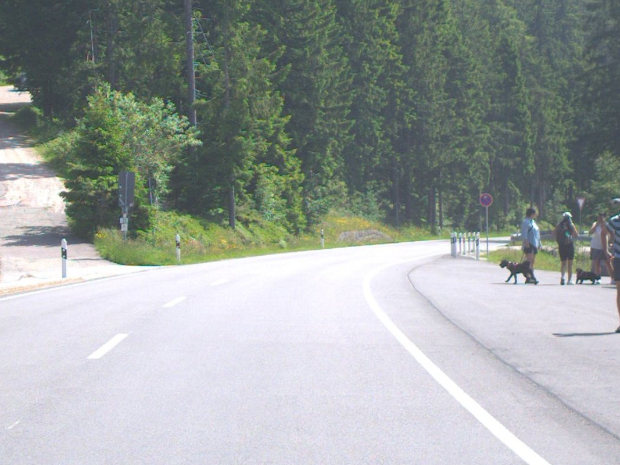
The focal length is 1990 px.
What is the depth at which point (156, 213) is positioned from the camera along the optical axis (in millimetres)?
77749

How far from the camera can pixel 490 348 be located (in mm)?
22039

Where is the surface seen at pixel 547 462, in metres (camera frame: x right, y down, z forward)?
(1.45, 1.40, 12.27)

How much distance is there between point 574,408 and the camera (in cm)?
1560

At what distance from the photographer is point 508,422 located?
14565mm

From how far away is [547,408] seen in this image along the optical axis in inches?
614

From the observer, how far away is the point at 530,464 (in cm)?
1210

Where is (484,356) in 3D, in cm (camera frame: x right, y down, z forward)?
(183, 129, 2103)

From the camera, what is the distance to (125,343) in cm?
2247

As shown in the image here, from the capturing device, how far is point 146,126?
79.0 meters

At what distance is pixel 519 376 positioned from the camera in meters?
18.6

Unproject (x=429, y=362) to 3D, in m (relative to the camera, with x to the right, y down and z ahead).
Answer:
(1.20, 1.31, 20.20)
